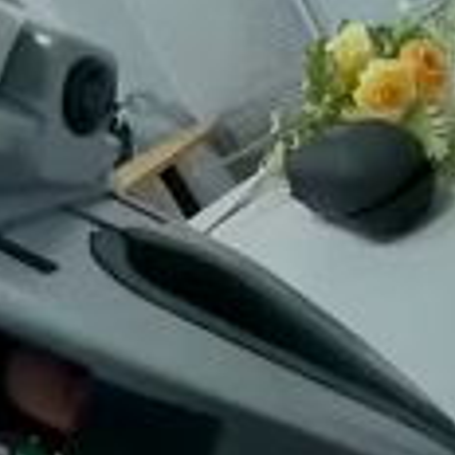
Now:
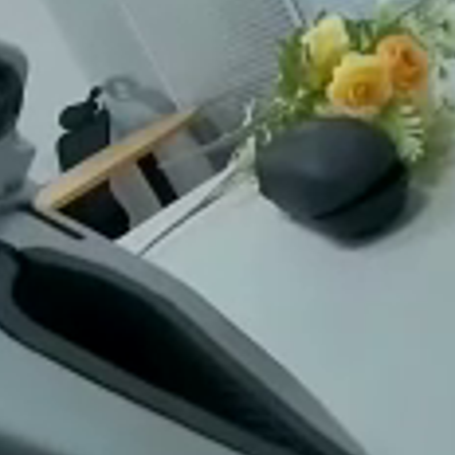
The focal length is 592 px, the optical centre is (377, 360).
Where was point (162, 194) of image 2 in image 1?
[185, 204]
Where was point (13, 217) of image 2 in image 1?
[105, 203]
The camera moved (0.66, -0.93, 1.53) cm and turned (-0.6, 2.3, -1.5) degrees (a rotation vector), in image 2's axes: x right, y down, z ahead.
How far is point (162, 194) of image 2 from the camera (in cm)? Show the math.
Same point in image 1: (185, 204)
Lens distortion: too large to triangulate
Depth ≈ 225.8 cm
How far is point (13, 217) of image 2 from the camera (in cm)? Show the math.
Same point in image 1: (105, 203)
Lens distortion: too large to triangulate
Depth ≈ 11.9 cm
